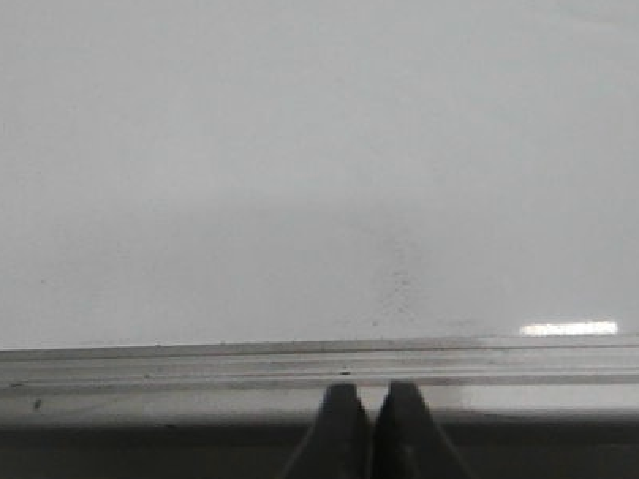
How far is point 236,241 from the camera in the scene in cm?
21.0

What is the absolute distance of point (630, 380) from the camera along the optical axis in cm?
18.4

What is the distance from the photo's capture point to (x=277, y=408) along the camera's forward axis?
0.636 feet

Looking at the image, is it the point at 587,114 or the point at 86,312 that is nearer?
the point at 587,114

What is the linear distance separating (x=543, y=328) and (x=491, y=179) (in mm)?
40

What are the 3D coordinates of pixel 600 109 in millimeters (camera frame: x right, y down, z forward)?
(71, -33, 193)

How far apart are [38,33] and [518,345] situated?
0.517 feet

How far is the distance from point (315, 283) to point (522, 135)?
0.066 metres

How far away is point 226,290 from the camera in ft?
0.686

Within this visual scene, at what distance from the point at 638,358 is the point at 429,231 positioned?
0.059m

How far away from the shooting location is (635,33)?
0.193 metres

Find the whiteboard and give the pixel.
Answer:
[370,125]

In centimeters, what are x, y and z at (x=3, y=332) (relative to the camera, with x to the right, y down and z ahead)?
(-8.5, 2.5, 21.9)

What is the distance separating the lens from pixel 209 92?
215 millimetres

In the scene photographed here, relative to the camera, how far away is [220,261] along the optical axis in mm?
210

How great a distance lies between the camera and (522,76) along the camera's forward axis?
0.198 metres

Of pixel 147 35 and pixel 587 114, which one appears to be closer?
pixel 587 114
